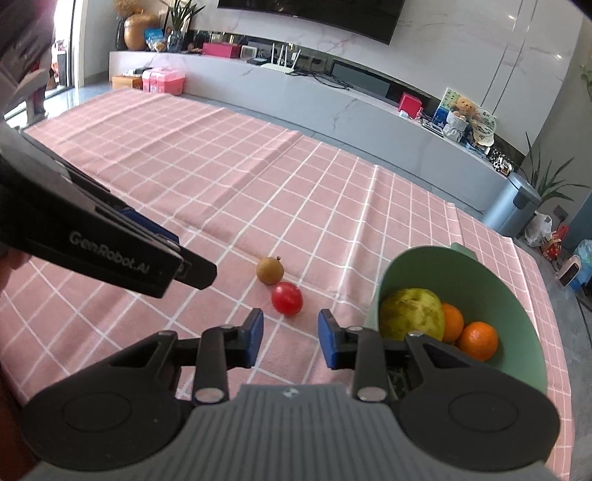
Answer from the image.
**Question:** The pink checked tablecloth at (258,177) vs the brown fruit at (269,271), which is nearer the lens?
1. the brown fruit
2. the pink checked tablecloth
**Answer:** 1

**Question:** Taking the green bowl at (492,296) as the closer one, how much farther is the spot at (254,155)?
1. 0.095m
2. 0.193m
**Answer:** 2

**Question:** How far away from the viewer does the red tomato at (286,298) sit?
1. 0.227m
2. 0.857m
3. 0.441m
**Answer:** 1

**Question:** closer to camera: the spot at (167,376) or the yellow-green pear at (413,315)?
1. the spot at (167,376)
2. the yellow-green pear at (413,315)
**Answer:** 1

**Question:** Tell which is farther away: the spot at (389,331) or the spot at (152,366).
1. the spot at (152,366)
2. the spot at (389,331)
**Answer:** 2

